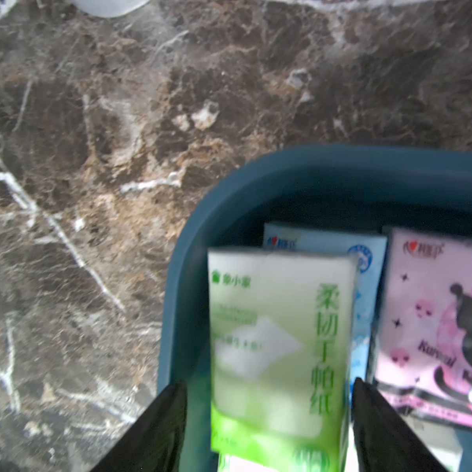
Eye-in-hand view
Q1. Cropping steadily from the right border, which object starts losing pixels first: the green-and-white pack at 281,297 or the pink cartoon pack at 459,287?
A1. the pink cartoon pack

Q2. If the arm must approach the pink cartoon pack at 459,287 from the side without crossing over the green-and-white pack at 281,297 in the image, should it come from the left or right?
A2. right

